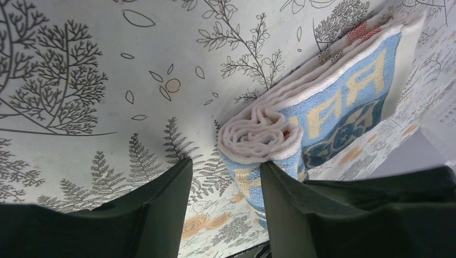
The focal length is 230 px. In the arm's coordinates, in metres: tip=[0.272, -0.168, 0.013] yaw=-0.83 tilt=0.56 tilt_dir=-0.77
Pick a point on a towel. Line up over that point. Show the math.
Towel: at (333, 99)
Spot straight below the gripper: (224, 161)
Offset right in the image ≈ 0.083 m
Offset up in the image ≈ 0.020 m
Image right, in the arm's axes = (cos(yaw), sin(yaw)) = (cos(-0.83), sin(-0.83)) = (0.675, -0.738)
Image up, in the arm's axes = (-sin(yaw), cos(yaw)) = (0.738, 0.675)
Move = offset right × image right + offset up × image up = 0.083 × (0.675, -0.738) + 0.020 × (0.738, 0.675) = (0.071, -0.048) m
New position = tip + move = (0.272, -0.168) + (0.071, -0.048) = (0.343, -0.216) m
Distance to move = √(0.071² + (-0.048)²) = 0.086 m
Lined up to begin with (within 0.02 m)? 0.086 ≥ 0.02, so no
